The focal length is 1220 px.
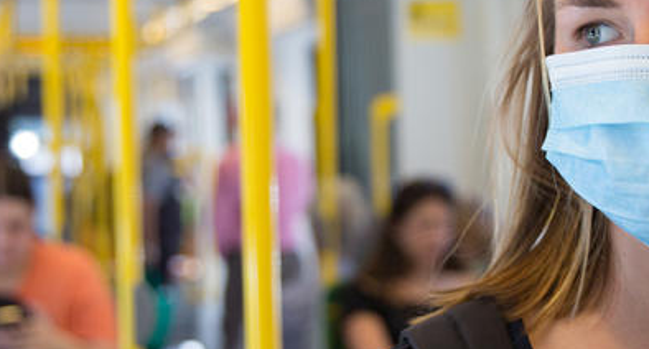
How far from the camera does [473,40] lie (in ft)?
26.2

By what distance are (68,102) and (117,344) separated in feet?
51.3

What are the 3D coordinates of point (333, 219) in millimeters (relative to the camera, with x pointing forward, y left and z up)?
(6437, -51, -238)

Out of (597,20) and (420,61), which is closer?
(597,20)

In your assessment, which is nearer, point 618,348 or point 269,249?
point 618,348

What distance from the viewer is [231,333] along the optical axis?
6.12 meters

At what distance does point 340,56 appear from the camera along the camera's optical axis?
8.94 m

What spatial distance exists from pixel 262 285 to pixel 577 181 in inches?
14.3

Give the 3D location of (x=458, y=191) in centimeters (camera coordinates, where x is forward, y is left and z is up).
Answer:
(790, -87, -11)

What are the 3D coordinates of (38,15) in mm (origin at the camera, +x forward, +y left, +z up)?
(14232, 3211, 1797)

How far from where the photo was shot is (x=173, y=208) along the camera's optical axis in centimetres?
978

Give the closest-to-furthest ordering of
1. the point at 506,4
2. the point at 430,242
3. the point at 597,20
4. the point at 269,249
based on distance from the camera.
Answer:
the point at 597,20
the point at 269,249
the point at 430,242
the point at 506,4

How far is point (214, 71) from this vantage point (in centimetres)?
1523

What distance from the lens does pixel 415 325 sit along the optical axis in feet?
3.13

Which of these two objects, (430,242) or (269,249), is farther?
(430,242)

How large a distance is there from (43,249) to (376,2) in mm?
4951

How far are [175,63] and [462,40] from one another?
8.16m

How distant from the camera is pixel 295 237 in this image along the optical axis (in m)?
8.48

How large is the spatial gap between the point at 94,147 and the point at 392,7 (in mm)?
3981

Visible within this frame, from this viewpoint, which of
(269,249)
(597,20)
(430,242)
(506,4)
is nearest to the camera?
(597,20)

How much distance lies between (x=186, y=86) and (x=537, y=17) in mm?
16546

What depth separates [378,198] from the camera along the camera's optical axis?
24.1 feet

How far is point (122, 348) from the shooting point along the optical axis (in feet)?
9.65
